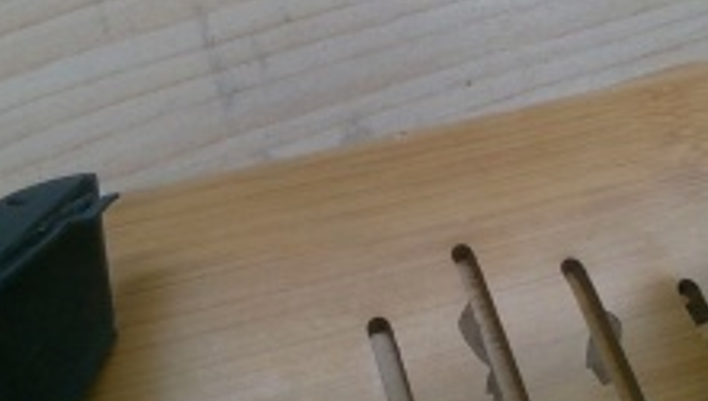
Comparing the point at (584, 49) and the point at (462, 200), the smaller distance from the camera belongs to the point at (462, 200).
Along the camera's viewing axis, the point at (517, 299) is 10.4 centimetres out.
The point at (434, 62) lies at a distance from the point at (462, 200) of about 3.5 centimetres.
